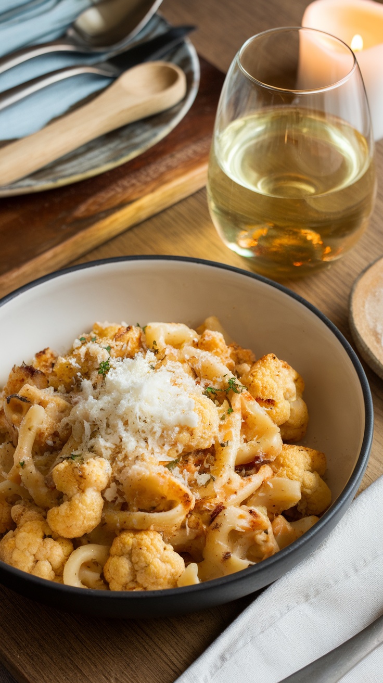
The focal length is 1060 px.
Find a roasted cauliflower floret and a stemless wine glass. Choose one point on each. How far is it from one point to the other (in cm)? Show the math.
Roasted cauliflower floret: pixel (279, 394), depth ≈ 48.1 cm
Stemless wine glass: pixel (291, 152), depth ≈ 51.5 cm
Offset across the image ≈ 11.6 cm
Depth offset = 51.5 − 48.1 = 3.4 cm
Straight-line distance = √(offset across the image² + depth offset²) = √(11.6² + 3.4²) = 12.1 cm
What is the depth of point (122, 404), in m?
0.445
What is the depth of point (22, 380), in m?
0.487
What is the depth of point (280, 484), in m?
0.457
